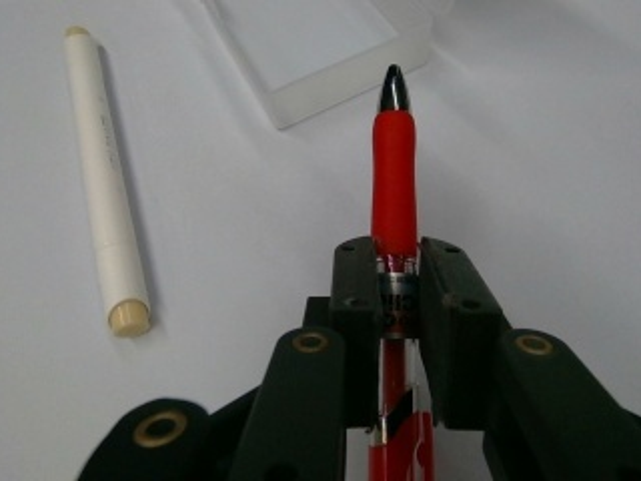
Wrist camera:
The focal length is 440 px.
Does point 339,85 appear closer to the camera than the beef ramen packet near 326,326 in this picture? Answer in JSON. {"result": null}
What's farther from the viewpoint: point 113,329 or point 447,405? Answer in JSON. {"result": "point 113,329"}
The red pen near 393,171 is how far from the camera, in m? No need to be exact. Answer in JSON. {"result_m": 0.09}
i need the depth for the white pen near 107,181
[m] No need to be exact. Answer in JSON. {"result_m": 0.16}
At what distance from the camera does point 71,197 appear, in m? No need to be exact. Answer in JSON. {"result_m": 0.17}
